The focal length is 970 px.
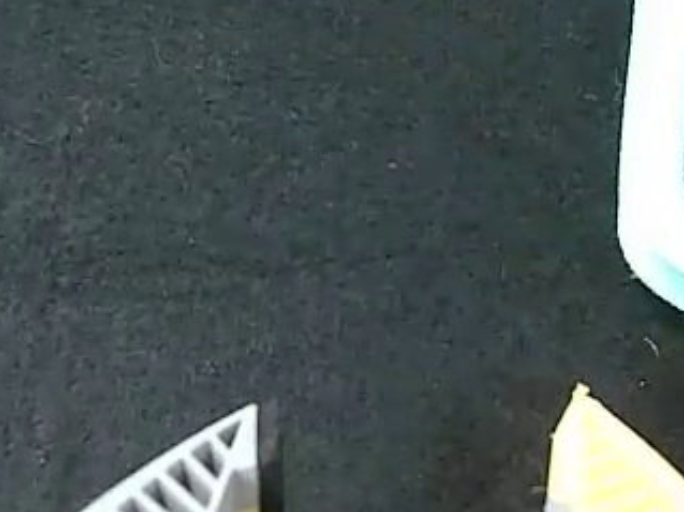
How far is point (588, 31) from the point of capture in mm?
229

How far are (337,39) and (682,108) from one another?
8.0 centimetres

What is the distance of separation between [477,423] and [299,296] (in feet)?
0.14

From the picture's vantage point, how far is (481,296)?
0.644ft

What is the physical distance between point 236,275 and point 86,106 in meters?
0.06

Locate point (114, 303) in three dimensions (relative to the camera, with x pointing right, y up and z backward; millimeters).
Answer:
(-47, -10, -199)

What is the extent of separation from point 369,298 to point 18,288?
7.3cm

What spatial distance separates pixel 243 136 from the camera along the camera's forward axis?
0.715ft

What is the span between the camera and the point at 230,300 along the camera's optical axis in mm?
198

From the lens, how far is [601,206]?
20.5cm

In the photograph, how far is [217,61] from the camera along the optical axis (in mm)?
229

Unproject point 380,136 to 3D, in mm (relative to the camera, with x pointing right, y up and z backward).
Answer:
(9, 27, -216)

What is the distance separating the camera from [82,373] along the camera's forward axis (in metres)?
0.19

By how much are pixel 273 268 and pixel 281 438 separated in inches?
1.44

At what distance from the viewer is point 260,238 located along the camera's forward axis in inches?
8.06

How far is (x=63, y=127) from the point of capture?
0.22 m

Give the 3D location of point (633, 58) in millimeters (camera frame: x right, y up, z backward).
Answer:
(60, 41, -204)

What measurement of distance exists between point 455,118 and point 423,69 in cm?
1.6
